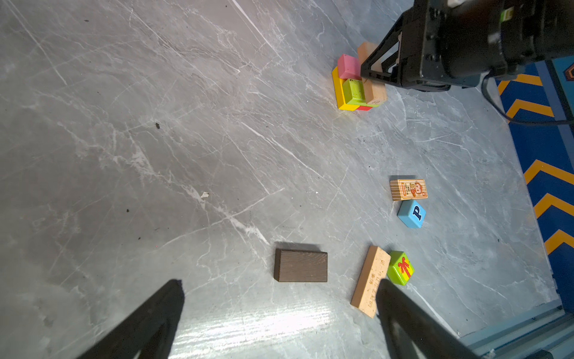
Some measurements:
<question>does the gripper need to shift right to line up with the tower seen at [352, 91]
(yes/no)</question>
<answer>yes</answer>
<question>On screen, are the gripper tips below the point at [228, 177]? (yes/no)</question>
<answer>yes</answer>
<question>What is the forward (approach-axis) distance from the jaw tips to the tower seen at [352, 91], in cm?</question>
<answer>~24.0 cm</answer>
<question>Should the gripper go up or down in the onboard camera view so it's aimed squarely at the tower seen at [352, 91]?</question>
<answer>up</answer>
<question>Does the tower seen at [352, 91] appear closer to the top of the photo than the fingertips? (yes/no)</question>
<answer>yes</answer>
